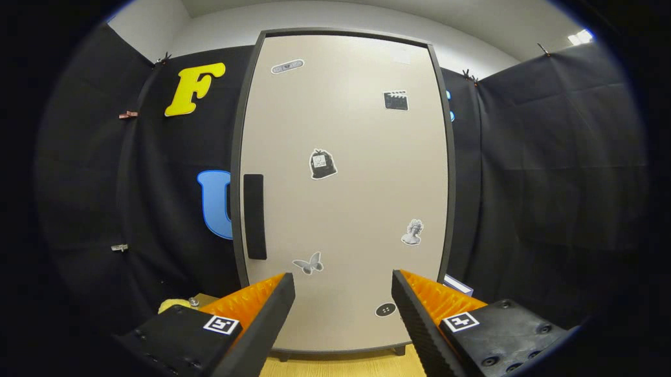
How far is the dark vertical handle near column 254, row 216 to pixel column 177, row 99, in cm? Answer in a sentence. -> It's about 91.9 centimeters.
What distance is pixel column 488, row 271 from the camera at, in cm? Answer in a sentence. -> It's roughly 79.3 centimeters from the lens.
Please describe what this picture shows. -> A two-fingered gripper faces a pale panel with a dark frame and several stickers, surrounded by black fabric on which large letters are hung.
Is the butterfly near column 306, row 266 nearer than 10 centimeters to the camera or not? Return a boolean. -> false
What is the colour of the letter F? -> Yellow
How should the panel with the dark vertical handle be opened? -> Grip the handle and pull gently
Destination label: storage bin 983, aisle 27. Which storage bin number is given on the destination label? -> 983
